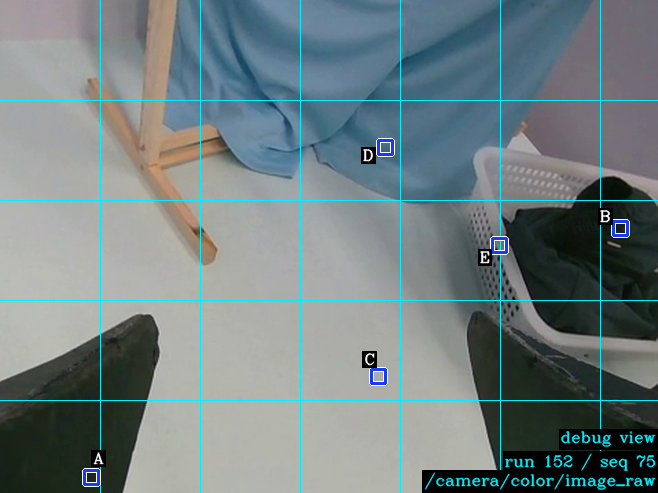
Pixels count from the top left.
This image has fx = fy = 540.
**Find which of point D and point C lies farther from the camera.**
point D

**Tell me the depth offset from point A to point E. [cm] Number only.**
46.2

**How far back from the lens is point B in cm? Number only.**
67.7

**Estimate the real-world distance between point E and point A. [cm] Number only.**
51.6

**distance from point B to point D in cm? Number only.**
31.2

